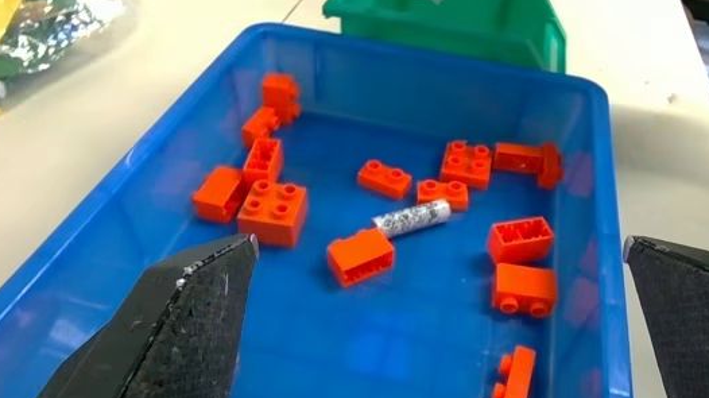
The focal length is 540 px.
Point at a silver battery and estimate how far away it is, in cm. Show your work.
Pixel: (417, 217)
Endpoints: (378, 228), (450, 208)
Apparent span = sqrt((450 - 378)^2 + (228 - 208)^2) = 75 px
True span: about 4.3 cm
Depth = focal length * true span / apparent span = 540 * 4.3 / 75 = 31.0 cm
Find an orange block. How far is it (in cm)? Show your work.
Pixel: (274, 211)
Endpoints: (262, 243), (283, 183)
Apparent span = sqrt((283 - 262)^2 + (243 - 183)^2) = 64 px
True span: about 3.5 cm
Depth = focal length * true span / apparent span = 540 * 3.5 / 64 = 29.5 cm
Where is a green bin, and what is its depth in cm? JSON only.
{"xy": [495, 19], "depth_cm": 45.1}
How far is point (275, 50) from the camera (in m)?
0.364
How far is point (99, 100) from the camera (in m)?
0.408
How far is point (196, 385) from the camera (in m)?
0.072
